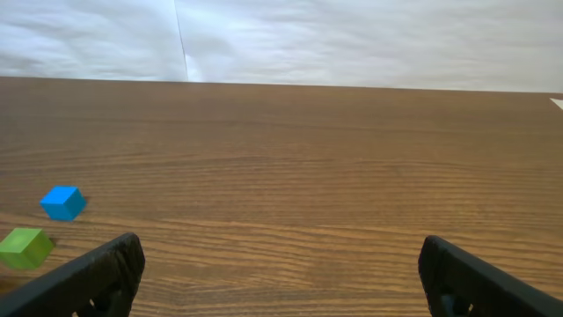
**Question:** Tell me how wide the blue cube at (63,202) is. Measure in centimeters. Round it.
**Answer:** Approximately 4 cm

